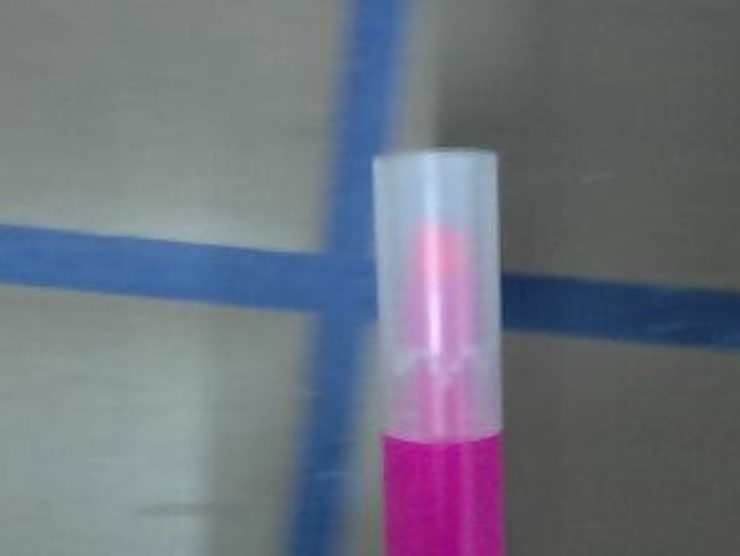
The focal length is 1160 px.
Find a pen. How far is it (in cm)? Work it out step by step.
Position in the image: (434, 193)
Opposite edges: (386, 546), (501, 543)
Span in pixels = sqrt((501 - 386)**2 + (546 - 543)**2) = 115 px
True span ~ 1.5 cm
Depth = focal length * true span / span in pixels = 1160 * 1.5 / 115 = 15.1 cm
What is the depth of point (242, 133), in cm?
20.2
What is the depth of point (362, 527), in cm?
20.5
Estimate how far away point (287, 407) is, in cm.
20.4
